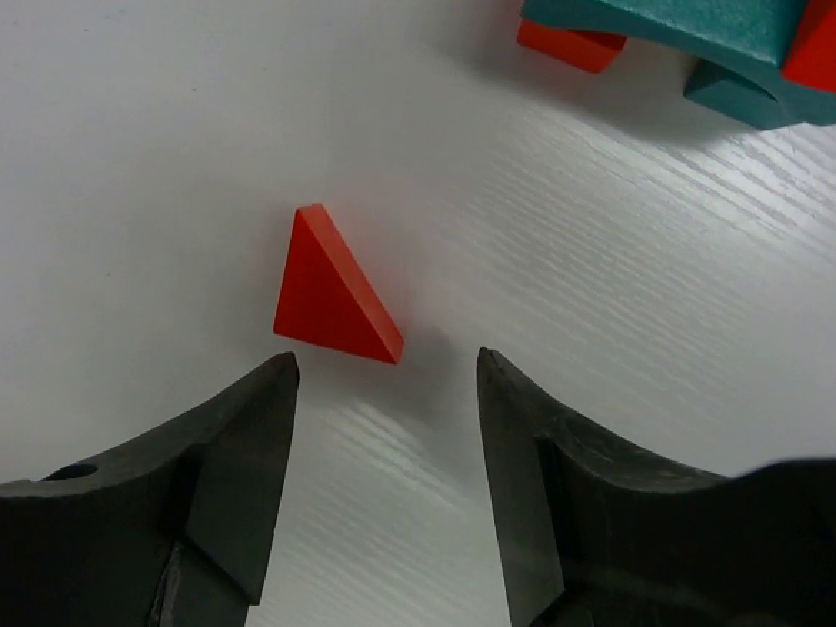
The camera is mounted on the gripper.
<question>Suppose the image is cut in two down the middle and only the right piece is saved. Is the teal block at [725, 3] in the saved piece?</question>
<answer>Yes.</answer>
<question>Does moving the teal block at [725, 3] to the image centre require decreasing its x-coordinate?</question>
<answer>Yes.</answer>
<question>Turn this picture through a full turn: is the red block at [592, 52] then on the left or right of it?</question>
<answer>Right.</answer>
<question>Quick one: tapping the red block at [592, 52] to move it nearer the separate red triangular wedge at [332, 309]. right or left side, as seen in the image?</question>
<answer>Right.</answer>
